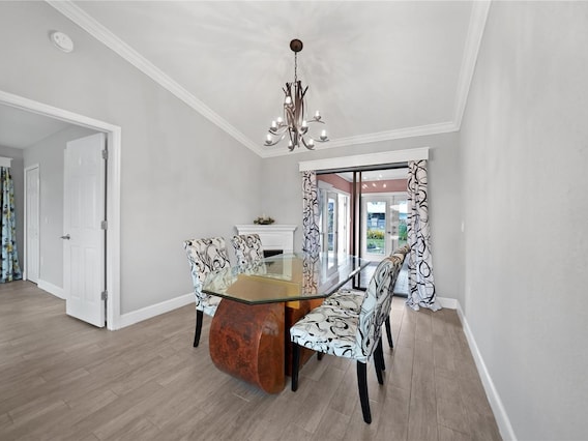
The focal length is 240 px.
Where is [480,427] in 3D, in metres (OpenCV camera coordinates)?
(1.13, 1.24, 1.46)

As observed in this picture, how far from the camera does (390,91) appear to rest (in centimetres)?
298

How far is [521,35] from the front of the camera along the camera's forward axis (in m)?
1.19

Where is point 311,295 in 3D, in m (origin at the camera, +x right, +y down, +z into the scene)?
(0.12, 0.50, 1.62)

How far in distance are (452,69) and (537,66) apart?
1901 millimetres

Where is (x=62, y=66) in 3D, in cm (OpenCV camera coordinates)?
(-220, -146, 234)

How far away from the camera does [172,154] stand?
3330mm

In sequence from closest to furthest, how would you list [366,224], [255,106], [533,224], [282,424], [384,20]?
[533,224], [282,424], [384,20], [255,106], [366,224]

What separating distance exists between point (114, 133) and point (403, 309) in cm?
422

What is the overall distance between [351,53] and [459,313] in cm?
334

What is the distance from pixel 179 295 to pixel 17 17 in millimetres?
3177

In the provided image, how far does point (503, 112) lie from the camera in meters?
1.47

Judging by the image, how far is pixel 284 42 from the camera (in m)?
2.54

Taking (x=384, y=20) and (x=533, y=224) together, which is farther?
(x=384, y=20)

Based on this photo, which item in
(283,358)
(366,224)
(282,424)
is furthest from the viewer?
(366,224)

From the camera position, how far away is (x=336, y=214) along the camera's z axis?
4.69 meters

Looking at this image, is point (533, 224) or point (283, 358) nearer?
point (533, 224)

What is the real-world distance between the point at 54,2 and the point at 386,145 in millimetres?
4043

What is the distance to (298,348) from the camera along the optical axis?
1.77 meters

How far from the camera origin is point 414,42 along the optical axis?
2313 millimetres

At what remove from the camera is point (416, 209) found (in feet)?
11.5

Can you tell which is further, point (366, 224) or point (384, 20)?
point (366, 224)

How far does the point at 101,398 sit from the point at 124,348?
0.70m
